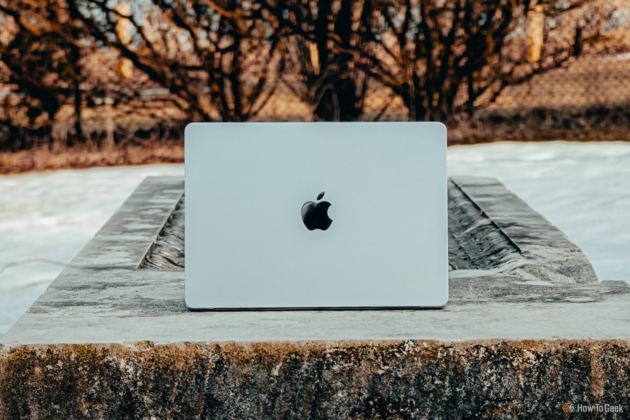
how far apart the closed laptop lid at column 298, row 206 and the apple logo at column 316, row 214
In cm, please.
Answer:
That's roughly 2.3 centimetres.
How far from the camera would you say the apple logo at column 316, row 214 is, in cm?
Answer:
Depth: 108.2 centimetres.
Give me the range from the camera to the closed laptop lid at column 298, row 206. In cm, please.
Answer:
Around 108.3 centimetres.
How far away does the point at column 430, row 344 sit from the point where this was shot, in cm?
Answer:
Close to 100.5 centimetres.
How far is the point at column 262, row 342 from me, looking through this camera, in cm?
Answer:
The point at column 262, row 342 sits about 100.1 centimetres away.
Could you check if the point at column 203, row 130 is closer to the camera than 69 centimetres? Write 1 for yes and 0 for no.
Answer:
0
